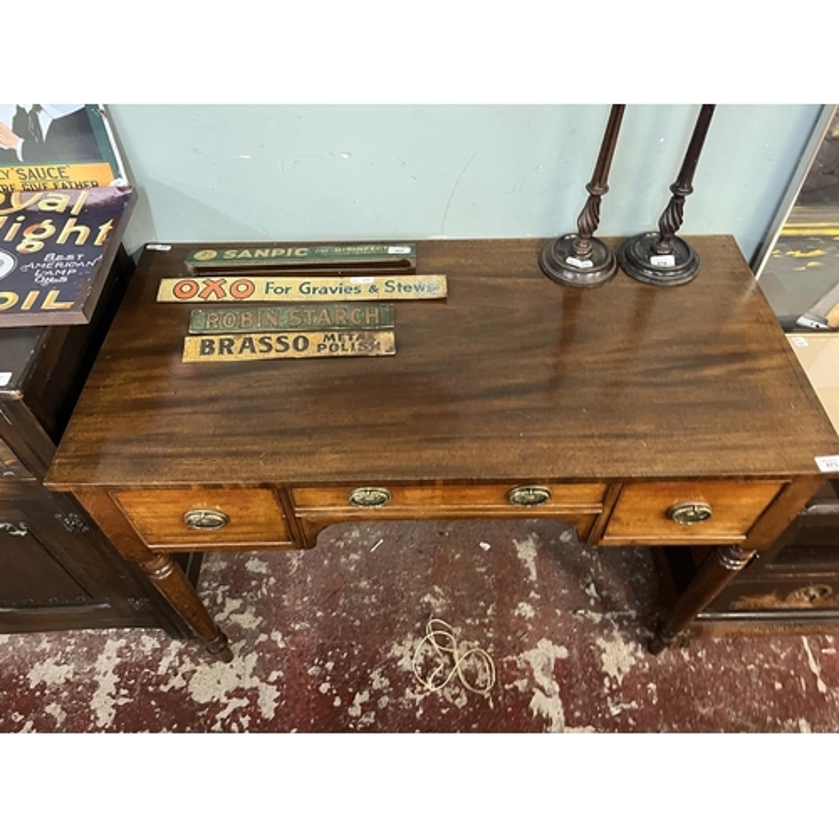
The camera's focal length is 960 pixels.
In camera coordinates, the turned desk leg at (156, 571) has a depth of 1.7 metres.
In the depth comparison of the candlestick at (583, 244) and the white cable on floor at (452, 660), the closer one is the candlestick.
The physical length of the drawer front at (450, 497) comes to roughly 0.5 metres.
The breadth of the white cable on floor at (452, 660) is about 0.2 metres.
